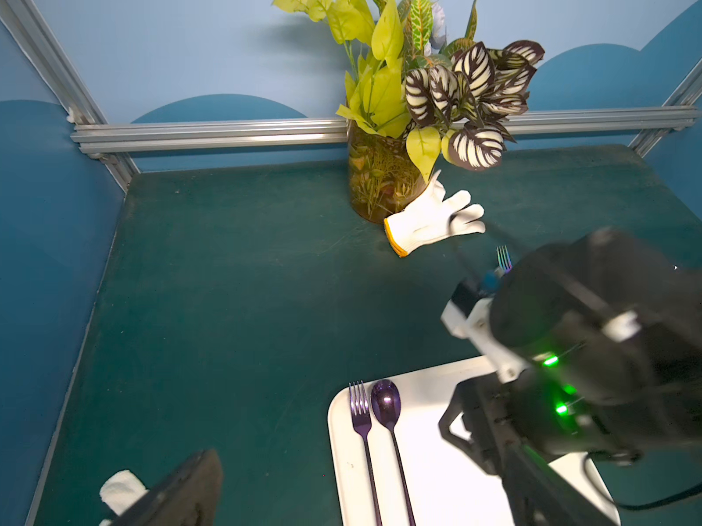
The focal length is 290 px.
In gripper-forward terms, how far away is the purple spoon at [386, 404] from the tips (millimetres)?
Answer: 200
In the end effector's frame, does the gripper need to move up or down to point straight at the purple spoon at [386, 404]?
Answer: down
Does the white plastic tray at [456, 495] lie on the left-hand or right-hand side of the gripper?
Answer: right
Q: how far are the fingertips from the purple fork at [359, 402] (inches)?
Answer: 11.5
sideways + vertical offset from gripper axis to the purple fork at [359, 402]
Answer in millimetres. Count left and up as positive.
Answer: (2, -206)
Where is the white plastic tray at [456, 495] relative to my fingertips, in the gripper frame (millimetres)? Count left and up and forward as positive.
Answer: (-108, -267, 136)
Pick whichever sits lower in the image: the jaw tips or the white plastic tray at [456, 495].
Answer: the white plastic tray at [456, 495]
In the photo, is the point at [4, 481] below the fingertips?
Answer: yes
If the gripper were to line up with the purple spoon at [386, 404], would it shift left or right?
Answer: right
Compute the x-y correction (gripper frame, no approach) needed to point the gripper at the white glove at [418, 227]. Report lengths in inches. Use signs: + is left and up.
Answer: (-3.8, -2.4)
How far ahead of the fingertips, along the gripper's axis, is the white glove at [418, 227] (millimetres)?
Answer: 428
